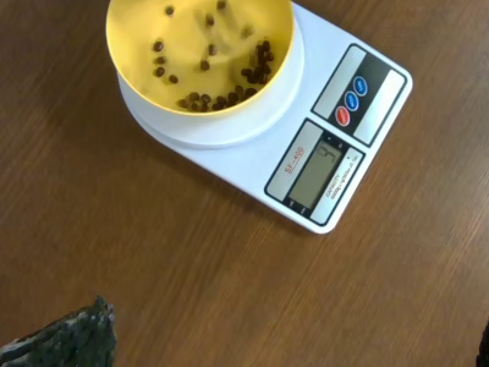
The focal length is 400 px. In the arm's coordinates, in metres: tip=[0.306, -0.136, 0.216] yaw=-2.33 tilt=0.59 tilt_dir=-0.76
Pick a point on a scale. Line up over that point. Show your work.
Scale: at (291, 149)
Going straight down, the gripper lands at: (302, 272)
Error right in the image ≈ -0.009 m
Error up in the image ≈ 0.095 m
Image right, in the arm's axes = (cos(yaw), sin(yaw)) = (cos(-2.33), sin(-2.33)) = (-0.688, -0.725)
Image up, in the arm's axes = (-sin(yaw), cos(yaw)) = (0.725, -0.688)
Move = error right * image right + error up * image up = -0.009 * (-0.688, -0.725) + 0.095 * (0.725, -0.688) = (0.075, -0.059) m
New position = tip + move = (0.306, -0.136) + (0.075, -0.059) = (0.381, -0.195) m
Length of the move = sqrt(0.075^2 + (-0.059)^2) = 0.095 m
Lined up to begin with (within 0.02 m)? 0.095 >= 0.02, so no
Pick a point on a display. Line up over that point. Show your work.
Display: at (325, 155)
Going straight down, the gripper lands at: (302, 272)
Error right in the image ≈ 0.018 m
Error up in the image ≈ 0.091 m
Image right, in the arm's axes = (cos(yaw), sin(yaw)) = (cos(-2.33), sin(-2.33)) = (-0.688, -0.725)
Image up, in the arm's axes = (-sin(yaw), cos(yaw)) = (0.725, -0.688)
Move = error right * image right + error up * image up = 0.018 * (-0.688, -0.725) + 0.091 * (0.725, -0.688) = (0.054, -0.076) m
New position = tip + move = (0.306, -0.136) + (0.054, -0.076) = (0.360, -0.212) m
Length of the move = sqrt(0.054^2 + (-0.076)^2) = 0.093 m
Lined up to begin with (within 0.02 m)? 0.093 >= 0.02, so no
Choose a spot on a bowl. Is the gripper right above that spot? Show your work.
Bowl: at (201, 23)
Going straight down, the gripper lands at: (302, 272)
Error right in the image ≈ -0.078 m
Error up in the image ≈ 0.187 m
Image right, in the arm's axes = (cos(yaw), sin(yaw)) = (cos(-2.33), sin(-2.33)) = (-0.688, -0.725)
Image up, in the arm's axes = (-sin(yaw), cos(yaw)) = (0.725, -0.688)
Move = error right * image right + error up * image up = -0.078 * (-0.688, -0.725) + 0.187 * (0.725, -0.688) = (0.189, -0.072) m
New position = tip + move = (0.306, -0.136) + (0.189, -0.072) = (0.495, -0.208) m
Length of the move = sqrt(0.189^2 + (-0.072)^2) = 0.202 m
Lined up (within 0.02 m)? 0.202 >= 0.02, so no
